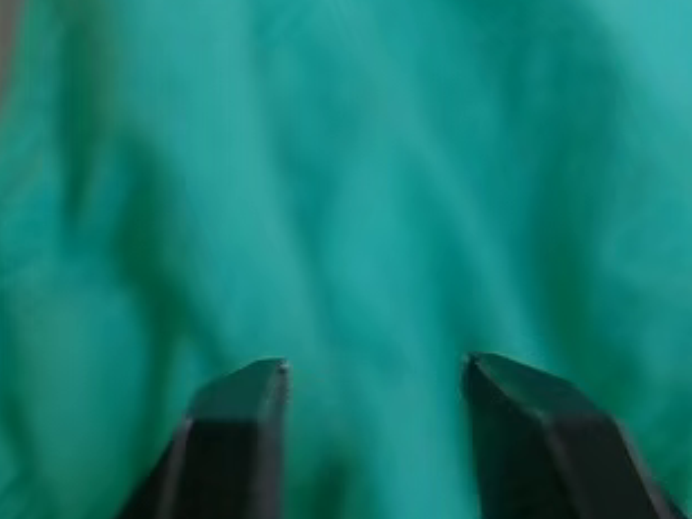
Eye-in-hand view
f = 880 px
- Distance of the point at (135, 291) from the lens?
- I'd say 12.9 centimetres.
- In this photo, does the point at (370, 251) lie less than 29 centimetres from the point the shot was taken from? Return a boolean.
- True
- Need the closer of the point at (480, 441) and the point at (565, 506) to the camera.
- Pretty sure it's the point at (565, 506).
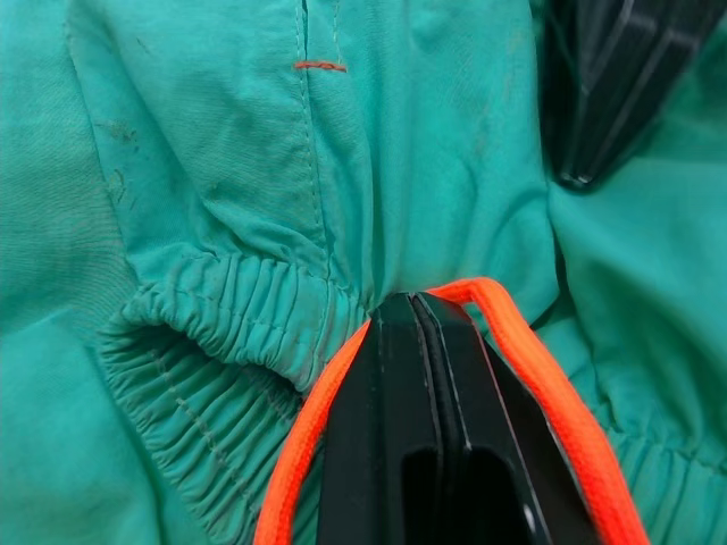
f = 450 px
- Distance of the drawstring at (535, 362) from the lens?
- I'd say 7.0 centimetres.
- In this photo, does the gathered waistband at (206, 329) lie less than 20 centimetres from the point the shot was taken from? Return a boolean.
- True
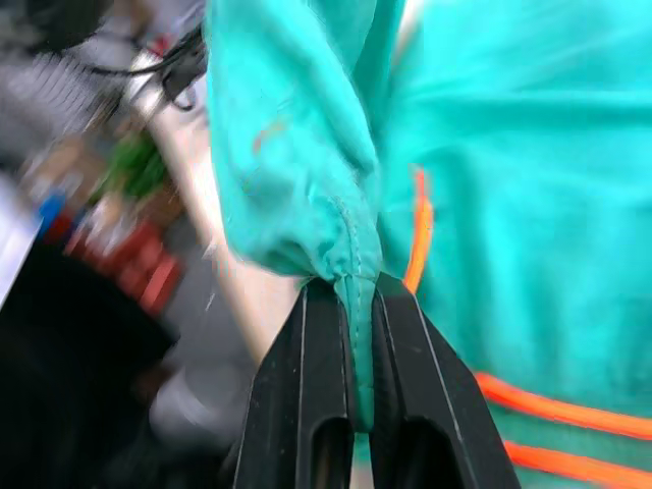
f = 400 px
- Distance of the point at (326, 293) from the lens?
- I'd say 7.7 centimetres.
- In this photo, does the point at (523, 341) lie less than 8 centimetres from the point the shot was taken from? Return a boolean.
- False
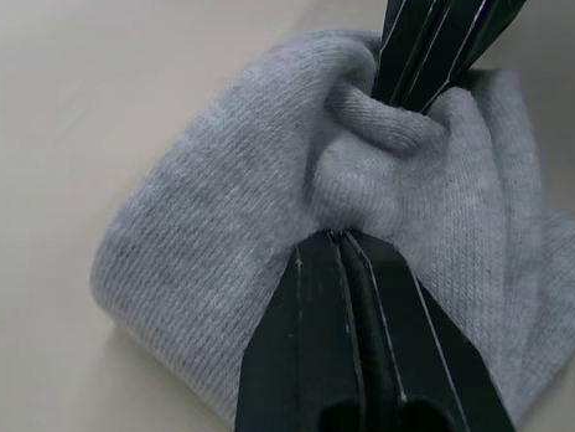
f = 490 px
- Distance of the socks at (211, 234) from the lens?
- I'd say 8.5 centimetres.
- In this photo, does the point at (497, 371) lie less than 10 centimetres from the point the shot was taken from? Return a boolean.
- True
